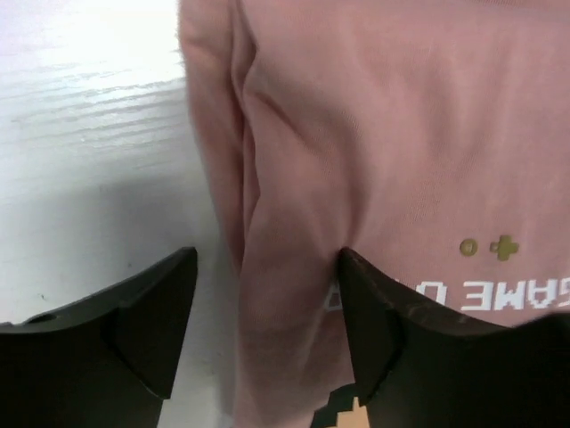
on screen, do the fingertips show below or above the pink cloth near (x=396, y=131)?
The fingertips appear below the pink cloth near (x=396, y=131) in the frame.
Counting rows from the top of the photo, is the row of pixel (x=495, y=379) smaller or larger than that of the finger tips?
The row number is larger for pixel (x=495, y=379).
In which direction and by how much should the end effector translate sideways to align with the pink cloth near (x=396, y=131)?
Approximately 49 mm right.
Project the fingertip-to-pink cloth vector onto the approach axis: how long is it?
Looks like 24 mm.
